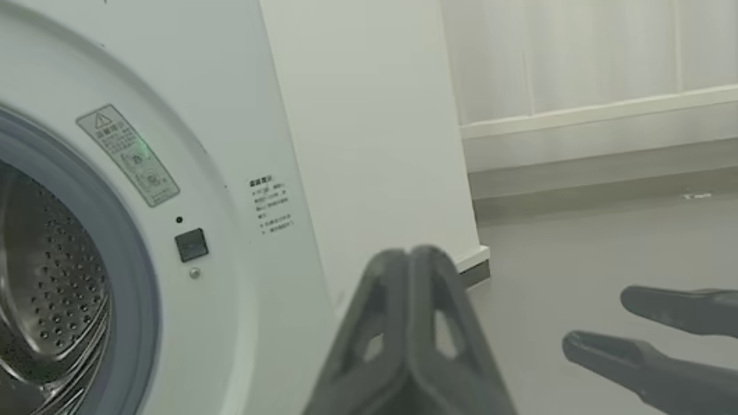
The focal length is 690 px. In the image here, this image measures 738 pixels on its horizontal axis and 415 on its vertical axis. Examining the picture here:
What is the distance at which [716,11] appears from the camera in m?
1.476

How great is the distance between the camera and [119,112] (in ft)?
1.664

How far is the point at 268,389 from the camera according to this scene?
1.915 ft

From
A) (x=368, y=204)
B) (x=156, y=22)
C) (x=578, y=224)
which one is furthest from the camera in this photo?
(x=578, y=224)

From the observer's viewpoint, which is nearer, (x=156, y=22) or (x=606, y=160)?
(x=156, y=22)

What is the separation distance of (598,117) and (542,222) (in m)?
0.296

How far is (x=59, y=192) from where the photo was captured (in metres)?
0.495

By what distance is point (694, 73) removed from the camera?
5.064 ft

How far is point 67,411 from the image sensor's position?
54.3 cm

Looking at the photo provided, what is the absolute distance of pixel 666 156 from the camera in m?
1.639

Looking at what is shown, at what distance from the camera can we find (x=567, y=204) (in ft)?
5.812

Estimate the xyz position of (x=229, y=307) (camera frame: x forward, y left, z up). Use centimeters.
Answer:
(57.3, 11.4, -8.2)

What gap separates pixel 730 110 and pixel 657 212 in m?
0.301

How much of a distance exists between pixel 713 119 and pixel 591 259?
508mm

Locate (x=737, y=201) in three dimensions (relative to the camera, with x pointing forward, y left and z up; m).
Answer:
(1.546, -0.877, 0.016)

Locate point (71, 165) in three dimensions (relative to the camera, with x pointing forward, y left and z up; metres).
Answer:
(0.497, 0.206, 0.029)

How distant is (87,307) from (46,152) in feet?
0.436

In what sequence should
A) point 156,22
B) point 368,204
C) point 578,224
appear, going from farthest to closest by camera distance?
point 578,224 → point 368,204 → point 156,22

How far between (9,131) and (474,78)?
1391mm

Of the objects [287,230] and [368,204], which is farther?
[368,204]

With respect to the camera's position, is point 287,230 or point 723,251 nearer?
point 287,230

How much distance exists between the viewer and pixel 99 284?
21.65 inches

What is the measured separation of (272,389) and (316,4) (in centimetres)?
78.7
